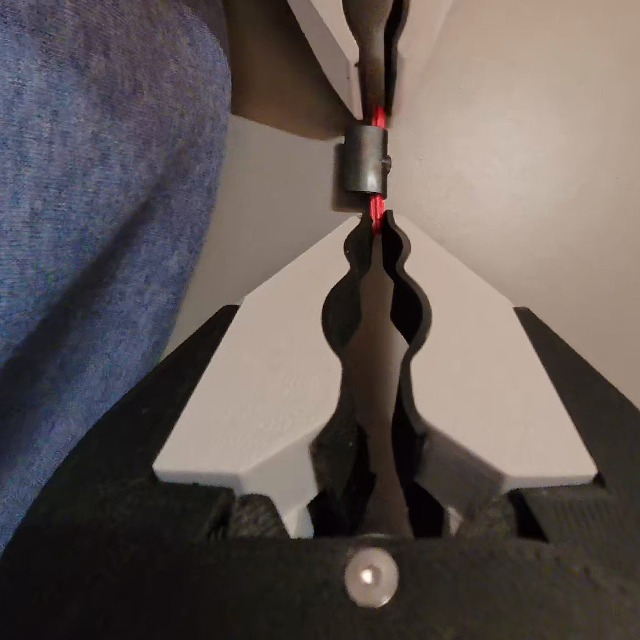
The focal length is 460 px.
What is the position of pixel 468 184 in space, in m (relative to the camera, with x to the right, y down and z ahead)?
(0.053, -0.049, 0.153)

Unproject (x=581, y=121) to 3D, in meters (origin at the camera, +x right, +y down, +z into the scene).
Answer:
(0.099, -0.075, 0.153)

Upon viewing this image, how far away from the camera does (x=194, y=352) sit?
0.087 metres

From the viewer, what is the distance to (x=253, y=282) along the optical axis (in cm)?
15.2

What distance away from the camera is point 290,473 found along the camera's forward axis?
0.234ft

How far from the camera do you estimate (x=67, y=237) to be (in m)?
0.096

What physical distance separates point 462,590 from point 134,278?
10.7cm

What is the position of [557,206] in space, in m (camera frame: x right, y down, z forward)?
(0.086, -0.042, 0.152)

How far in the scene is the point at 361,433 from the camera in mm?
149

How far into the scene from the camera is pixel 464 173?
6.02 inches

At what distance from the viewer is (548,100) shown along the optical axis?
0.154 metres

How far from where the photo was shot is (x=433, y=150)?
153 mm

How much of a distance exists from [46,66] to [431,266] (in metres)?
0.085

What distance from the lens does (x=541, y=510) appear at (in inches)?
2.37
